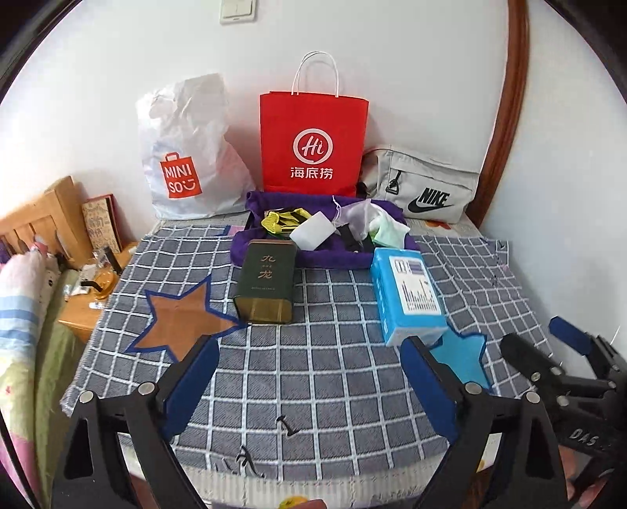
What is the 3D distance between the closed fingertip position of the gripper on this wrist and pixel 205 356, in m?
0.057

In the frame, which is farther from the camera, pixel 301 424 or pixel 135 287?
pixel 135 287

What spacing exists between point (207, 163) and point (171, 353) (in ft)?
1.120

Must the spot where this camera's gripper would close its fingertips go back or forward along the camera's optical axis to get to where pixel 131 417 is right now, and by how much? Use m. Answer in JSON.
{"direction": "back", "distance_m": 0.079}

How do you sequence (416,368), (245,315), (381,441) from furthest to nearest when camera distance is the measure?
(245,315), (381,441), (416,368)

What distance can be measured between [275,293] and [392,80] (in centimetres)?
59.8

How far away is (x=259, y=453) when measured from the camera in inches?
8.48

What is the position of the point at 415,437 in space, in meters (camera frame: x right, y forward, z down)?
(0.134, 0.233, 0.210)

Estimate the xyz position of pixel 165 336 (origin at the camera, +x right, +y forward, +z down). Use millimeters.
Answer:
(-216, 307, 97)

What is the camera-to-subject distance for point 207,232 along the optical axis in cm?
48.1

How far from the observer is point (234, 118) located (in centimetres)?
50.1

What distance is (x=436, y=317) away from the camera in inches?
11.99

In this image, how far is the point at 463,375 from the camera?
0.289 m

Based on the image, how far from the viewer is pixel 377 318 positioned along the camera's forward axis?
0.366m

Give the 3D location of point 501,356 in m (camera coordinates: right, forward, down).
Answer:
(0.341, 0.308, 0.151)

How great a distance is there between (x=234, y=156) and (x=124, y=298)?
1.192 ft

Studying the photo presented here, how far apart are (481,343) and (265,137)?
22.85 inches

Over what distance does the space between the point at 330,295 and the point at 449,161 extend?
607 millimetres

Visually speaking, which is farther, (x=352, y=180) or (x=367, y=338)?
(x=352, y=180)

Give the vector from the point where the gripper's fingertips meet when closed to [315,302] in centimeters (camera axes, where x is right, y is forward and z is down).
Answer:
(0.9, 25.3, 1.3)

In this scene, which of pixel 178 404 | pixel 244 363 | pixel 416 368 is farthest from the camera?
pixel 244 363

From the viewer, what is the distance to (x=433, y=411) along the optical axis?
0.075 m

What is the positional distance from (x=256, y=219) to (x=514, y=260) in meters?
0.761

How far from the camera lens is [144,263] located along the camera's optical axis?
15.77 inches

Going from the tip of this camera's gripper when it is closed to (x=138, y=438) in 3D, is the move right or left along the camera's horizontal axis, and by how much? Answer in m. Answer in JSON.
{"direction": "left", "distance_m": 0.050}

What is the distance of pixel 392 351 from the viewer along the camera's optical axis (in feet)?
1.064

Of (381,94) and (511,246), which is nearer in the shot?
(381,94)
